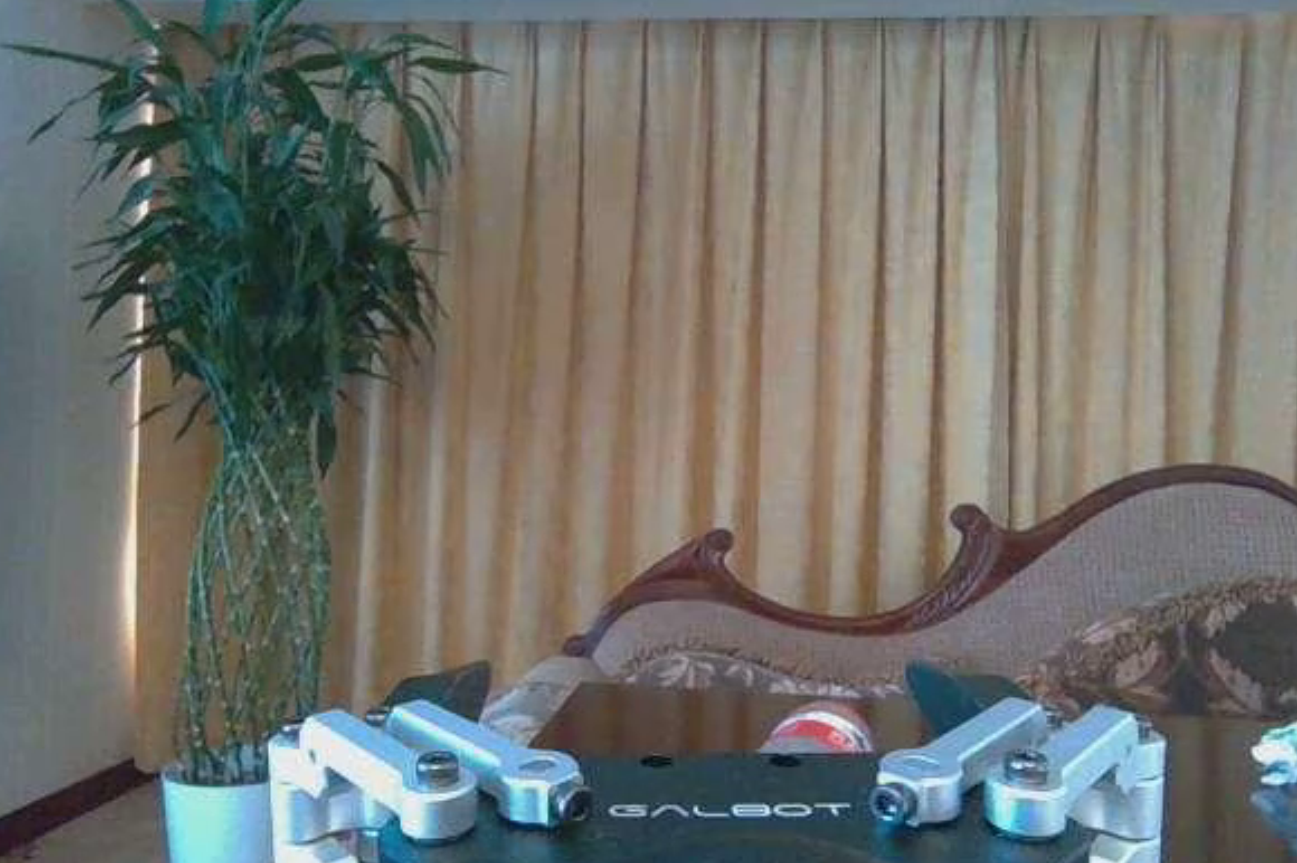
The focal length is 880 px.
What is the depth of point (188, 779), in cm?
185.8
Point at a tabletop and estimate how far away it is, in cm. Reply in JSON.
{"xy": [1235, 857], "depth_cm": 49.3}
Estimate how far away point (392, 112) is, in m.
2.610
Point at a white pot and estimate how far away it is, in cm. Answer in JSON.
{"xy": [229, 861], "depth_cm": 182.6}
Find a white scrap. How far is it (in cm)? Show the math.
Pixel: (1291, 754)
Endpoints: (1291, 723), (1294, 783)
Span in pixels = sqrt((1294 - 1291)^2 + (783 - 723)^2) = 60 px
Actual span: about 4.2 cm
Distance from the camera = focal length * actual span / span in pixels = 880 * 4.2 / 60 = 61.6 cm
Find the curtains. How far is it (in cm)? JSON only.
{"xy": [835, 307], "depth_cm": 249.8}
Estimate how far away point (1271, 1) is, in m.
2.357
